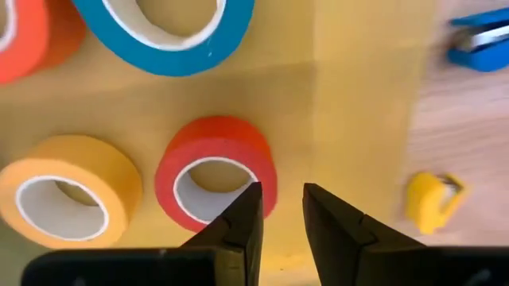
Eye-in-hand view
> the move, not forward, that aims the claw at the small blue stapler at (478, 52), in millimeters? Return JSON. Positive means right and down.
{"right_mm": 89, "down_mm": -56}
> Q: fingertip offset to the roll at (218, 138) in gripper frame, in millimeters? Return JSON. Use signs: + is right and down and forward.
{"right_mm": -28, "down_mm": -18, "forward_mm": 17}
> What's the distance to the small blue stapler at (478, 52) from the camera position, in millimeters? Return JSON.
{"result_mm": 114}
